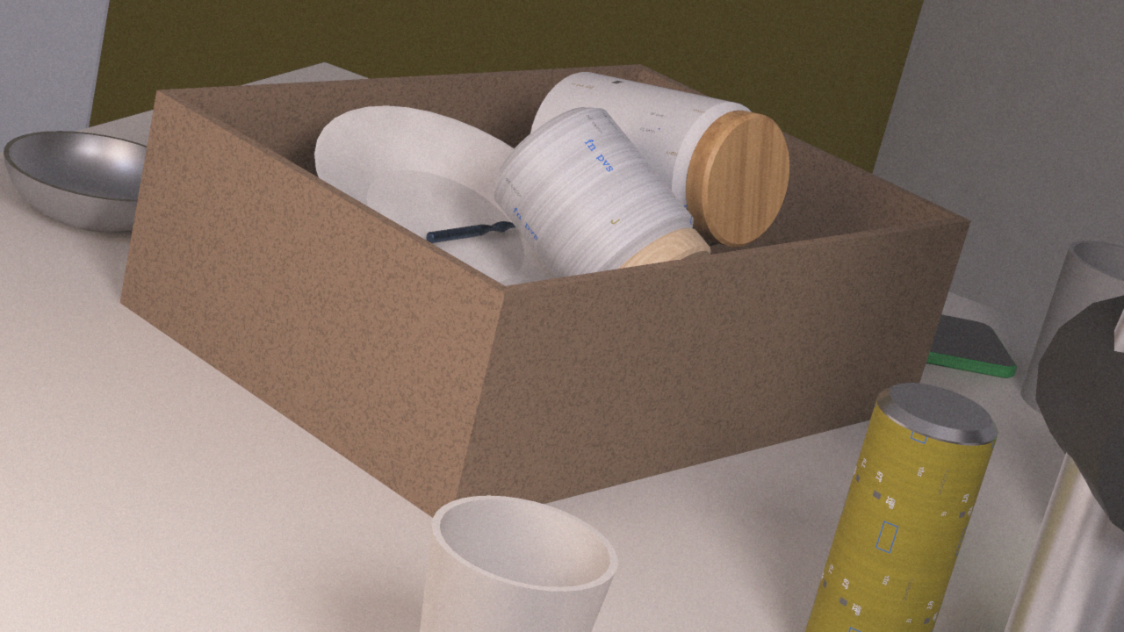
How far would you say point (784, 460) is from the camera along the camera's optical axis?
47.85 inches

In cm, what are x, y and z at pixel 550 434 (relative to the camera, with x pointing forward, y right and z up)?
(107.8, -0.6, -5.7)

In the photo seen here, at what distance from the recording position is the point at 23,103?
2.56 m

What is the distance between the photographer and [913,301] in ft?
4.19

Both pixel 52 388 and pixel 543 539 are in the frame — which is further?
pixel 52 388

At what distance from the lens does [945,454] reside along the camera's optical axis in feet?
3.10

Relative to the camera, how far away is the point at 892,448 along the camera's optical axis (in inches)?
37.46

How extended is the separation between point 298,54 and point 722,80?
900 mm

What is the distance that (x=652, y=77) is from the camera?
1423 mm

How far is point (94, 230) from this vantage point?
1.28 metres

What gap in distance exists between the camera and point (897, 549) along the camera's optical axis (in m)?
0.96

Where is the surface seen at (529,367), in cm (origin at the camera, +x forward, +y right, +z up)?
(104.4, -1.5, -2.4)

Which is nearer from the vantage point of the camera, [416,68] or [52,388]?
[52,388]

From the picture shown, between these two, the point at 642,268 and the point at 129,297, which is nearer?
the point at 642,268

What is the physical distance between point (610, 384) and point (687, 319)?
0.180 ft

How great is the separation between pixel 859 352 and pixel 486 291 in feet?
1.03

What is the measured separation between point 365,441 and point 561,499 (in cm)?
10.1
